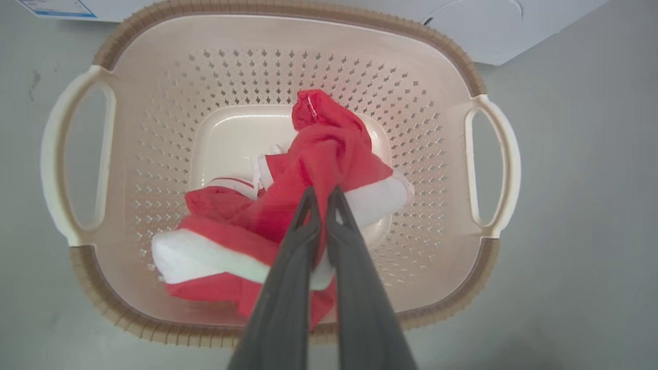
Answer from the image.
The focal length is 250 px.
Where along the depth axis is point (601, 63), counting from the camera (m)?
0.443
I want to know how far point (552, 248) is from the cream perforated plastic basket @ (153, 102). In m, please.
0.571
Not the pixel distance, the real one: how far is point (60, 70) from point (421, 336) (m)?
0.585
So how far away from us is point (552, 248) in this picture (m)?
0.397
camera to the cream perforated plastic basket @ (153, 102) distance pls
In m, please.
0.214
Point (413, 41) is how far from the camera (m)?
0.223
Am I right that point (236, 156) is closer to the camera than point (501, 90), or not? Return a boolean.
true
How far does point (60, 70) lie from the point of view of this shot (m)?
0.290
